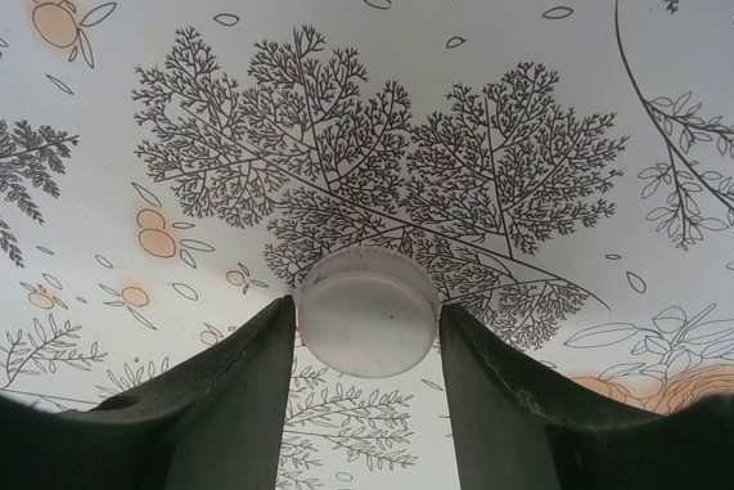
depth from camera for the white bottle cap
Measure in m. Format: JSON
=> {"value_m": 0.135}
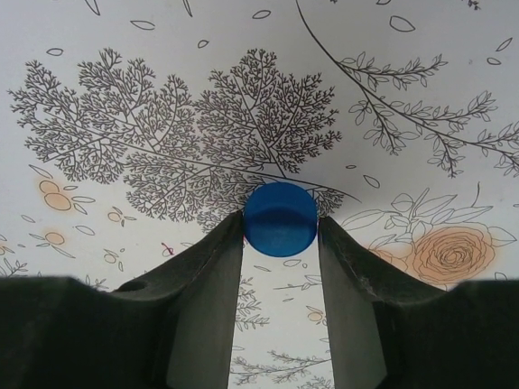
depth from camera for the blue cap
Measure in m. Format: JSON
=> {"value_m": 0.135}
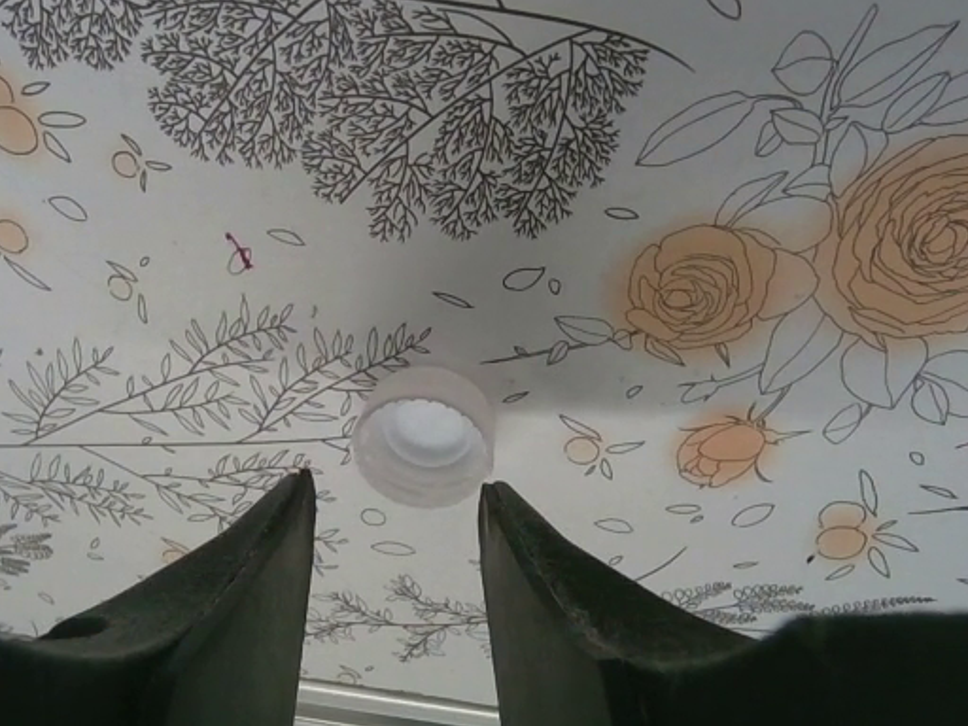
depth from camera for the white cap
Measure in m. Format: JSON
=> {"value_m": 0.169}
